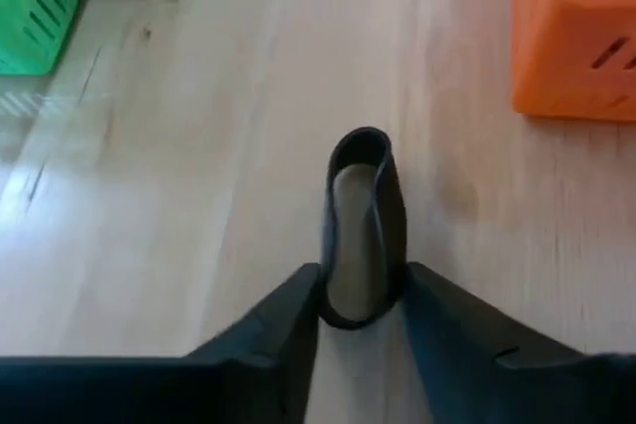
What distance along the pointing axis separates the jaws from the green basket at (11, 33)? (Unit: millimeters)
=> around 46 mm
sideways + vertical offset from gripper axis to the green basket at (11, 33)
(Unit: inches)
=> left: 4.7 in, then up: 2.7 in
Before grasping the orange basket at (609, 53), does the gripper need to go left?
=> no
